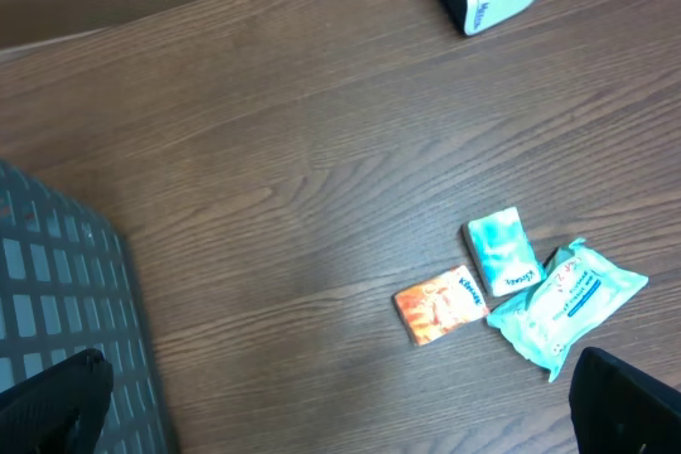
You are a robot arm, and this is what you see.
How far left or right should I steer the arm to line up with the grey basket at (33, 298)? A rough figure will do. Answer in a sentence. Relative to the jaws, the side-to-side position of the grey basket is 7 in to the left.
What direction, left or right, puts the gripper in line with the packet at (549, 315)? Answer in a sentence. Relative to the gripper, the packet at (549, 315) is on the right.
Say the depth of the packet at (549, 315). A rough figure will do. Tell me briefly. The depth at the packet at (549, 315) is 14 in.
How far must the end effector move forward until its tips are level with the grey basket? A rough figure will do. Answer in a sentence. The forward distance from the fingertips along the approach axis to the grey basket is 5 in.
